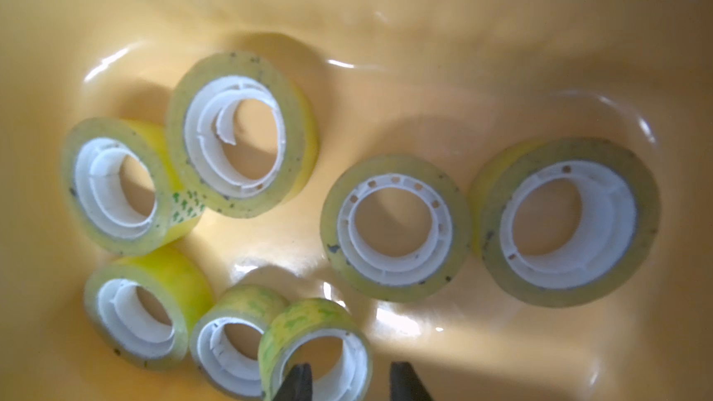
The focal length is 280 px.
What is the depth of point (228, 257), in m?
0.12
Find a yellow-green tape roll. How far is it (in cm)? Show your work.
Pixel: (149, 342)
Opposite edges: (101, 335), (206, 281)
Apparent size = √((206 - 101)² + (335 - 281)²) = 118 px
Actual size ≈ 4.7 cm
Distance = focal length · actual size / apparent size = 280 · 4.7 / 118 = 11.2 cm
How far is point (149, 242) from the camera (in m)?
0.10
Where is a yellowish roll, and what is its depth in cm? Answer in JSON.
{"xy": [105, 139], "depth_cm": 9.4}
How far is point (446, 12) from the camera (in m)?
0.08
